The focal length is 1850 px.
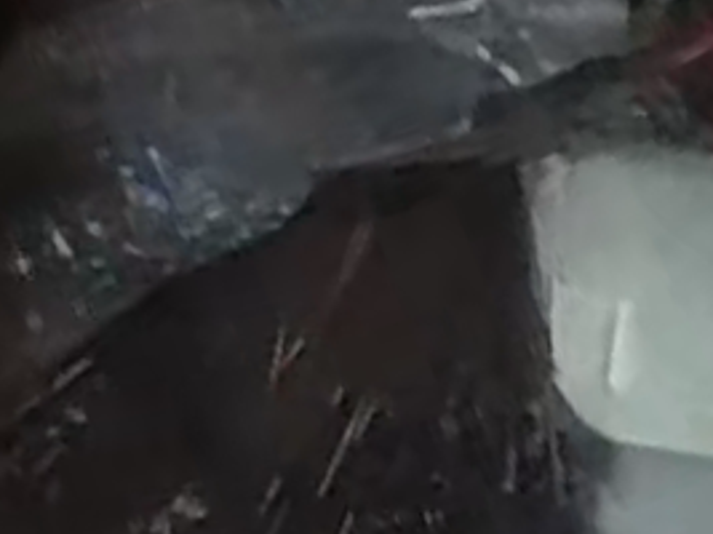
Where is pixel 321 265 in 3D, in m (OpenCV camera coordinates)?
(-0.009, 0.000, 0.470)

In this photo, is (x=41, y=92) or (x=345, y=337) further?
(x=41, y=92)

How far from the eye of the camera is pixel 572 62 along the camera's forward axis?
49.8cm

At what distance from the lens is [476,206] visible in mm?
469

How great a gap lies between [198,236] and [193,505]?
0.102 m

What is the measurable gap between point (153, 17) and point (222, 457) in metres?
0.148

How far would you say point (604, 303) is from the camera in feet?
1.481

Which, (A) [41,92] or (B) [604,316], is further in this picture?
(A) [41,92]

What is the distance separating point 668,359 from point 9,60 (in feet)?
0.651

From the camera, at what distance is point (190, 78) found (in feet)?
1.629

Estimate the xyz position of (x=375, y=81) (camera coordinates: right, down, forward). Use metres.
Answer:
(0.005, -0.049, 0.490)

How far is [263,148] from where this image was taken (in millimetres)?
486

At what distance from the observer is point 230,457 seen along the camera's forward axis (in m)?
0.425

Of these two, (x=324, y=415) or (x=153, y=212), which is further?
(x=153, y=212)

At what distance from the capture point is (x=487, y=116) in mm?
484

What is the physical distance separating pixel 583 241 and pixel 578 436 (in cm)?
4.8

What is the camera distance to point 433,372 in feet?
1.424

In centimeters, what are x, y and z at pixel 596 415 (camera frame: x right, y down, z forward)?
(6.0, 3.7, 46.3)

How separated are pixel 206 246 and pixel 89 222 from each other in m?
0.032

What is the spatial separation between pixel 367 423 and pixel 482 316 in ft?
0.153

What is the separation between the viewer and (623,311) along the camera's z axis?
45.2cm
